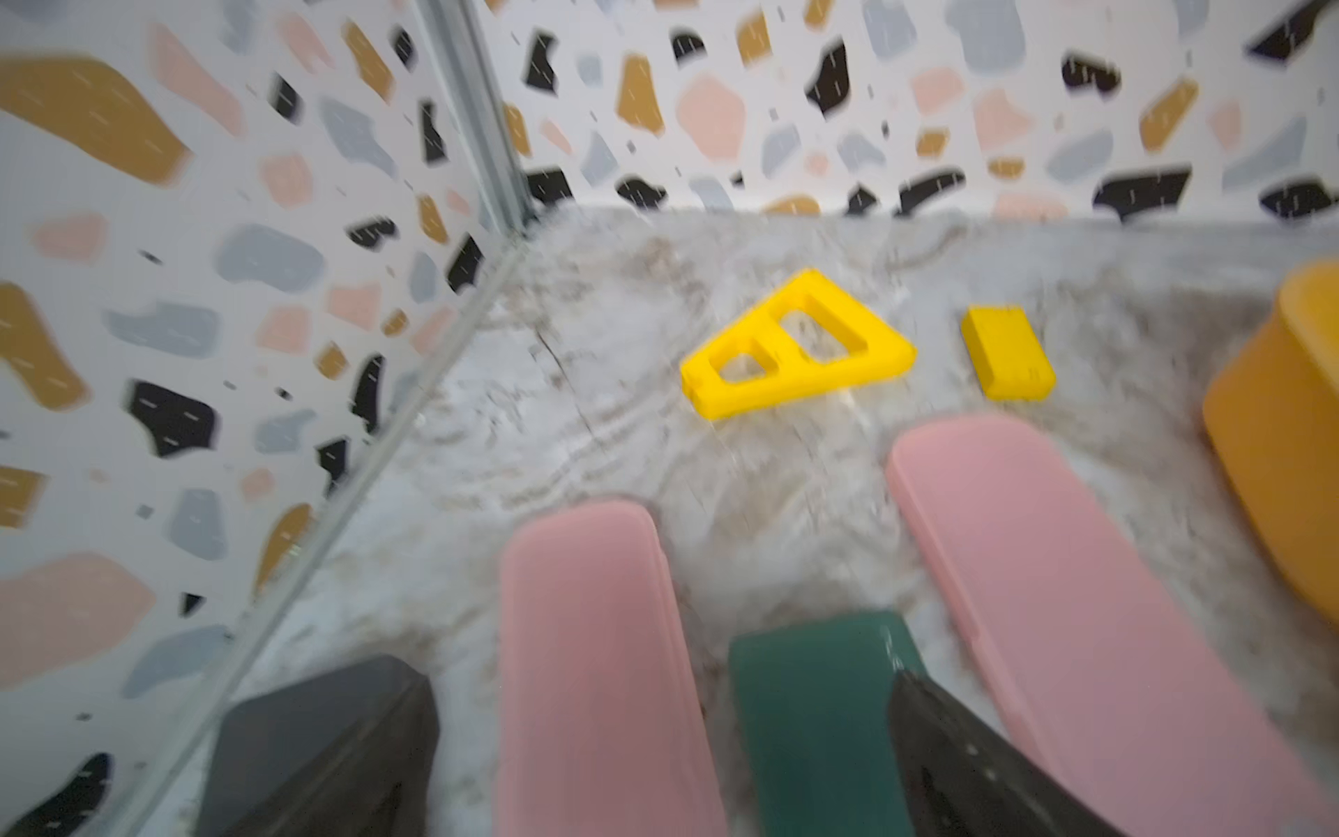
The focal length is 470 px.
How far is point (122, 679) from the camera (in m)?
0.231
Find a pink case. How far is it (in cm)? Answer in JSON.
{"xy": [607, 768], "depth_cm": 16.8}
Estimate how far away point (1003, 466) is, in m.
0.228
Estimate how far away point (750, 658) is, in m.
0.177
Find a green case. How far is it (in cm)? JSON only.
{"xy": [811, 675], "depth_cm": 17.1}
